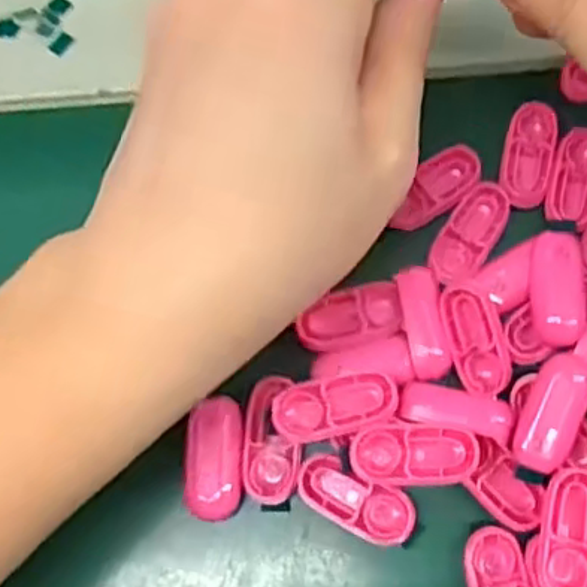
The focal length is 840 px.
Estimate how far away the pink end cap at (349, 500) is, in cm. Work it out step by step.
Opposite edges: (299, 473), (413, 530)
Real span ≈ 3.5 cm
Span in the image = √((413 - 299)² + (530 - 473)²) = 127 px
Depth = focal length × real span / span in the image = 840 × 3.5 / 127 = 23.1 cm
